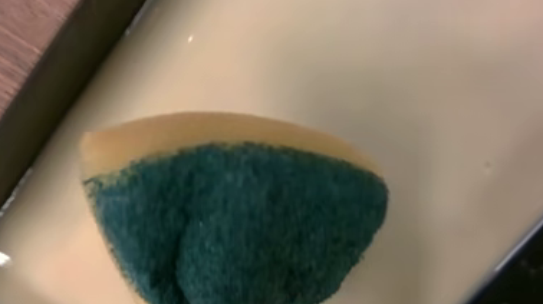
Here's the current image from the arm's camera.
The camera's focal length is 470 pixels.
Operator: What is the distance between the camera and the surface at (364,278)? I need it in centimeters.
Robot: 18.9cm
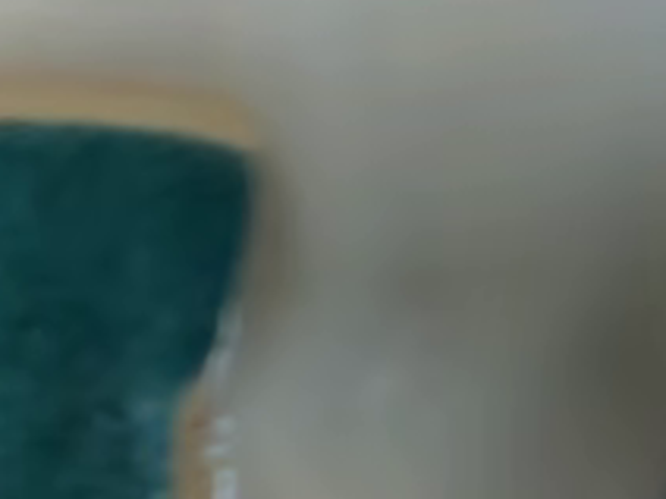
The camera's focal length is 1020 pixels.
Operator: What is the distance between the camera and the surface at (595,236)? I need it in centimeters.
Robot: 15.0cm
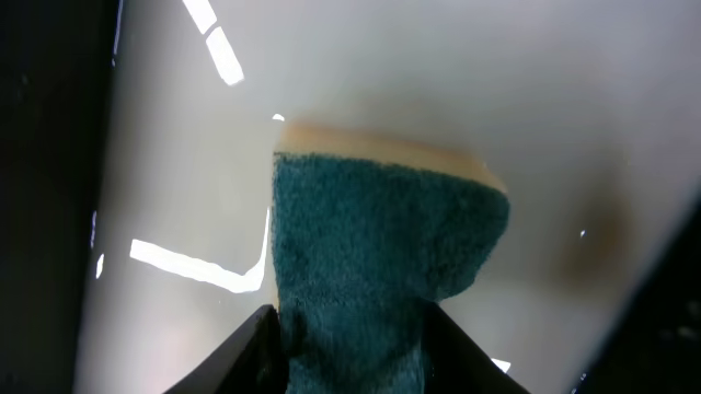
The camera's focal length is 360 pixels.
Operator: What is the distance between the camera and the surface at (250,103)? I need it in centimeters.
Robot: 9.6cm
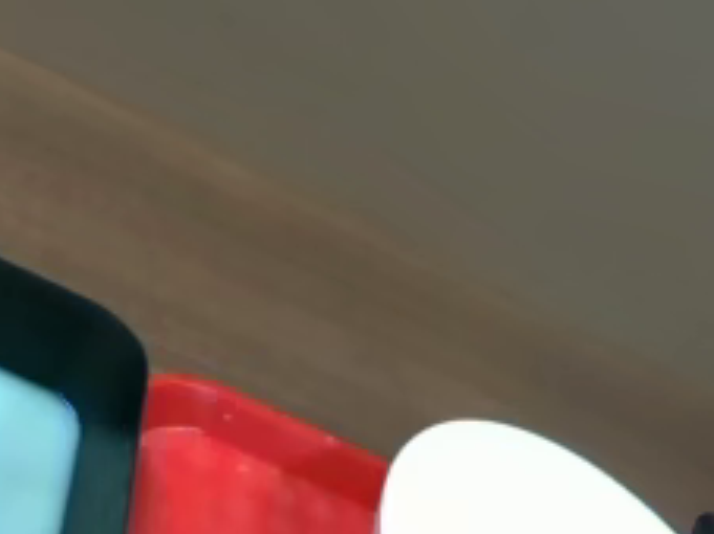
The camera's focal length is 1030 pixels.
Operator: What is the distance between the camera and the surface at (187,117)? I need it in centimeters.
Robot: 60.7cm
